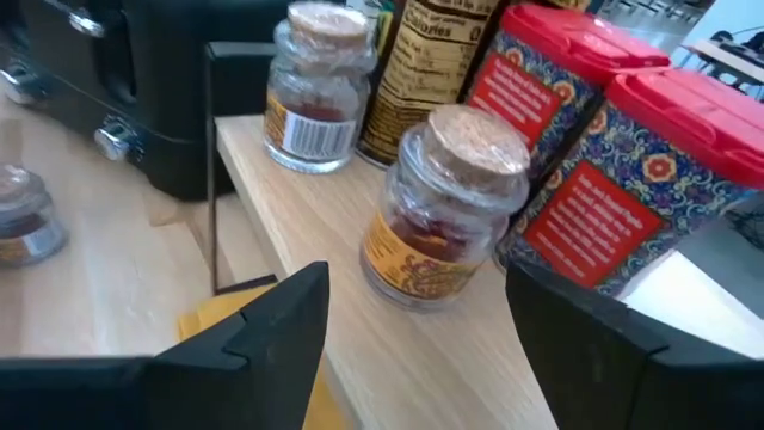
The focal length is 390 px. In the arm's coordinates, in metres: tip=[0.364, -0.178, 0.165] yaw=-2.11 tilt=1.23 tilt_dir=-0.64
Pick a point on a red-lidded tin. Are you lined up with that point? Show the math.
Red-lidded tin: pixel (661, 165)
Going straight down, the gripper lands at: (392, 329)
Offset right in the picture ≈ 0.056 m
Offset up in the picture ≈ 0.017 m
Picture right, in the arm's axes = (cos(yaw), sin(yaw)) = (cos(-2.11), sin(-2.11)) = (-0.513, -0.858)
Picture up, in the arm's axes = (-sin(yaw), cos(yaw)) = (0.858, -0.513)
Move = offset right * picture right + offset up * picture up = 0.056 * (-0.513, -0.858) + 0.017 * (0.858, -0.513) = (-0.014, -0.057) m
Target = tip + move = (0.364, -0.178) + (-0.014, -0.057) = (0.350, -0.235) m
Length of the move = sqrt((-0.014)^2 + (-0.057)^2) = 0.059 m
Lined up (within 0.02 m)? 0.059 >= 0.02, so no
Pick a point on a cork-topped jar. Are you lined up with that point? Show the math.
Cork-topped jar: pixel (457, 183)
Going straight down, the gripper lands at: (392, 329)
Offset right in the picture ≈ 0.002 m
Offset up in the picture ≈ 0.010 m
Picture right, in the arm's axes = (cos(yaw), sin(yaw)) = (cos(-2.11), sin(-2.11)) = (-0.513, -0.858)
Picture up, in the arm's axes = (-sin(yaw), cos(yaw)) = (0.858, -0.513)
Move = offset right * picture right + offset up * picture up = 0.002 * (-0.513, -0.858) + 0.010 * (0.858, -0.513) = (0.008, -0.007) m
Target = tip + move = (0.364, -0.178) + (0.008, -0.007) = (0.372, -0.185) m
Length of the move = sqrt(0.008^2 + (-0.007)^2) = 0.011 m
Lined up (within 0.02 m)? 0.011 < 0.02, so yes
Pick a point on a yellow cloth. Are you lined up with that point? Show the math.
Yellow cloth: pixel (221, 302)
Going straight down, the gripper lands at: (392, 329)
Offset right in the picture ≈ -0.079 m
Offset up in the picture ≈ 0.088 m
Picture right, in the arm's axes = (cos(yaw), sin(yaw)) = (cos(-2.11), sin(-2.11)) = (-0.513, -0.858)
Picture up, in the arm's axes = (-sin(yaw), cos(yaw)) = (0.858, -0.513)
Move = offset right * picture right + offset up * picture up = -0.079 * (-0.513, -0.858) + 0.088 * (0.858, -0.513) = (0.116, 0.023) m
Target = tip + move = (0.364, -0.178) + (0.116, 0.023) = (0.480, -0.155) m
Length of the move = sqrt(0.116^2 + 0.023^2) = 0.118 m
Lined up (within 0.02 m)? 0.118 >= 0.02, so no
